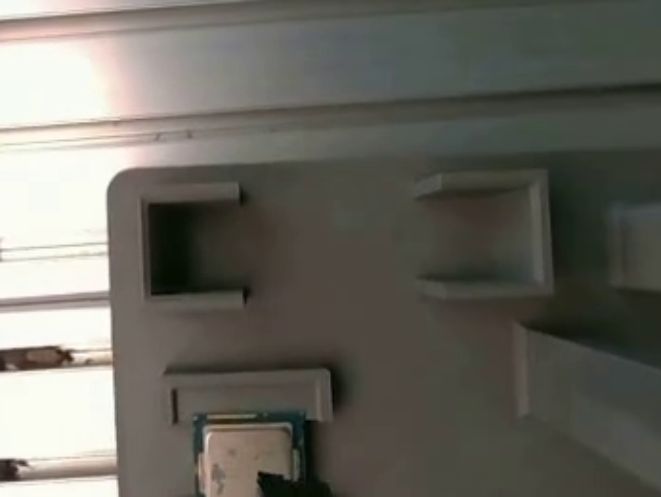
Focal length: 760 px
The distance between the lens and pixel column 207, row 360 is 264 mm.
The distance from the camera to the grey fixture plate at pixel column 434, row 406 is 274 mm.
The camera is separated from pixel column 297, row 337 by 267 mm.
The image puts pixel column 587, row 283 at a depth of 278 mm.
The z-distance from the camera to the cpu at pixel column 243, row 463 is 253 mm.
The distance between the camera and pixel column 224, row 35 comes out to 269 mm.
